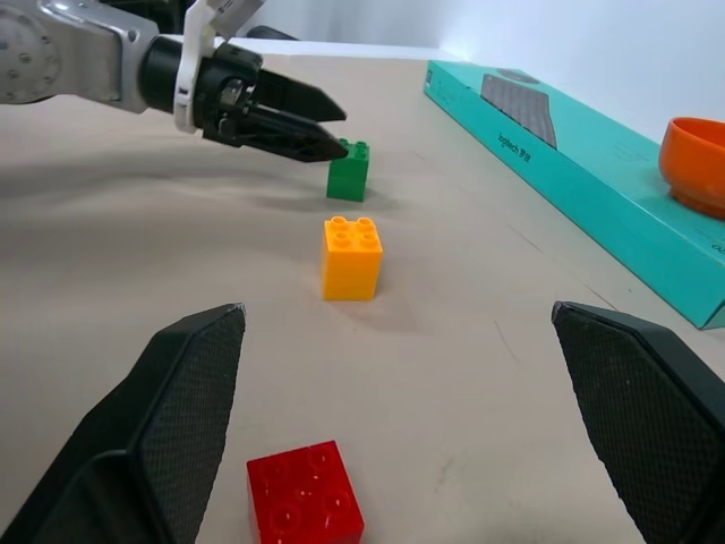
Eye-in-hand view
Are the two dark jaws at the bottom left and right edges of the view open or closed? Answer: Open
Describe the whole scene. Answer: Three studded toy bricks, one red, one yellow-orange and one green, are spread out on a pale beige surface. Dark gripper jaws frame the near edge of the view, while another robot arm with a black gripper reaches in from the upper left near the green brick. On the right lies a long teal box with an orange bowl on top.
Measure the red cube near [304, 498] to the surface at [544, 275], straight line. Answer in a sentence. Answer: The red cube near [304, 498] and the surface at [544, 275] sit about 237 millimetres from each other.
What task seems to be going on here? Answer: Robot arms picking up toy bricks
